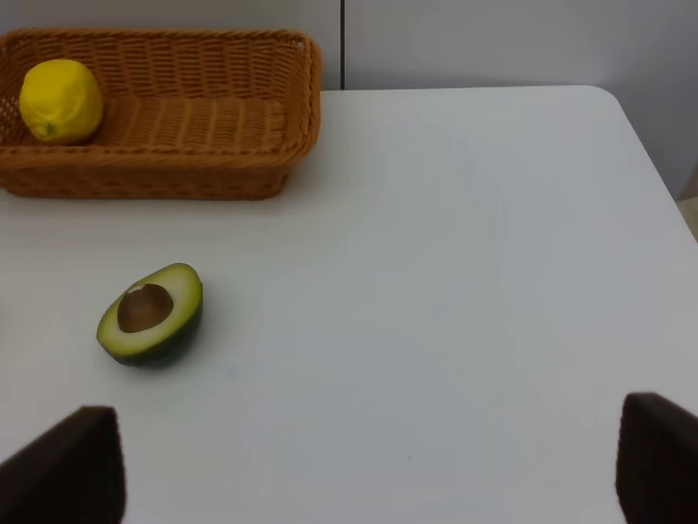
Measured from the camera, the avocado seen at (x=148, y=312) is 43 cm away.
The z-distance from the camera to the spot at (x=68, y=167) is 51 cm.
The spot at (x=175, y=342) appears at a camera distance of 43 cm.
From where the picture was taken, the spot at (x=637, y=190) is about 59 cm away.
